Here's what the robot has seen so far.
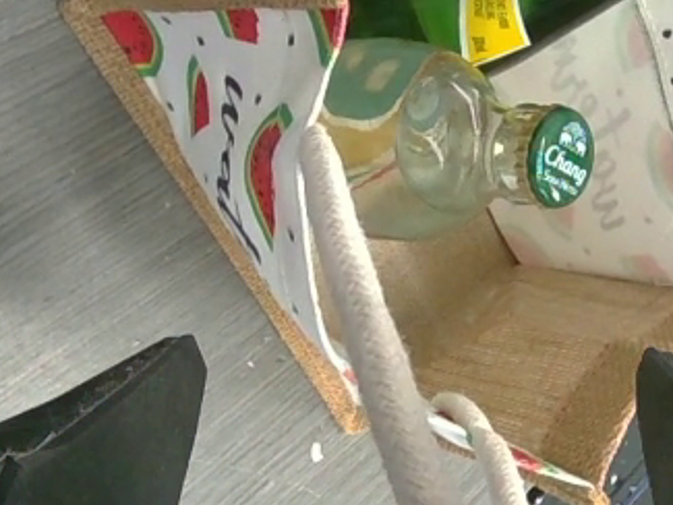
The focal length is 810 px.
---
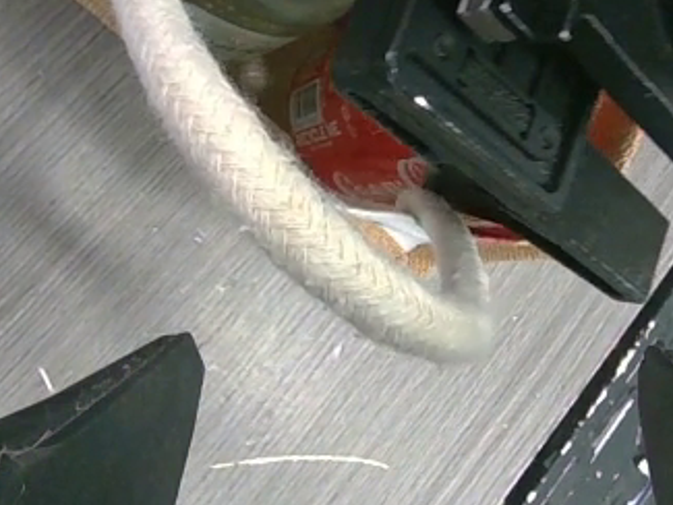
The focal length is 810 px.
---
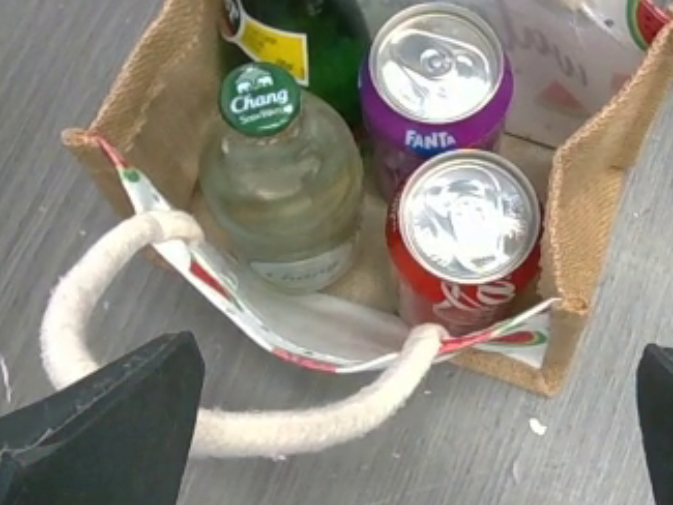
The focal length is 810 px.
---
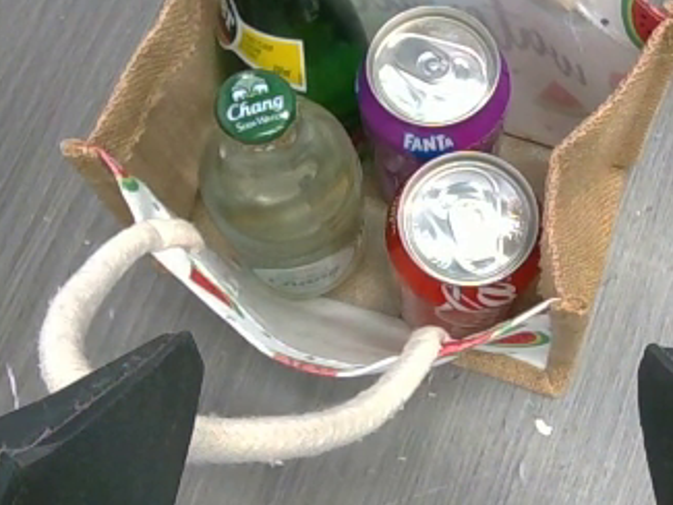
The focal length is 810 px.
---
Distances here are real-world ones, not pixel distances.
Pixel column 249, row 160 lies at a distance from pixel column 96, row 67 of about 23 cm.
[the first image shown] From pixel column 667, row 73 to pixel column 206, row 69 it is 17 cm.
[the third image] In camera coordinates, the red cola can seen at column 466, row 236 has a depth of 30 cm.
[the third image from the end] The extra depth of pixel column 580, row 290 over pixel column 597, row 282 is 23 cm.
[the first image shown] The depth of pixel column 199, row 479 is 35 cm.
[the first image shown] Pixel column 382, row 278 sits 38 cm from the camera.
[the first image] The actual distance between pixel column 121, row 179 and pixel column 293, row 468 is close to 15 cm.
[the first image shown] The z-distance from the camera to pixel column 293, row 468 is 37 cm.
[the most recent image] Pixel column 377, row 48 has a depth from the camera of 33 cm.
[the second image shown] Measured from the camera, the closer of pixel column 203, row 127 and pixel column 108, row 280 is pixel column 203, row 127.
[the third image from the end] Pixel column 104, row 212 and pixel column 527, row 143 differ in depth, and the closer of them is pixel column 527, row 143.
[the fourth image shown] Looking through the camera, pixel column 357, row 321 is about 41 cm away.
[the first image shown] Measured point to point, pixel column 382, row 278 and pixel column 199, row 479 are 12 cm apart.
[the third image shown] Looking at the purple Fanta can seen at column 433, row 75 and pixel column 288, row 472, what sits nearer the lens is the purple Fanta can seen at column 433, row 75.
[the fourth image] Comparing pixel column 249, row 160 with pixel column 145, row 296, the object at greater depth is pixel column 145, row 296.
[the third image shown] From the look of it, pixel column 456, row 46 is 33 cm from the camera.
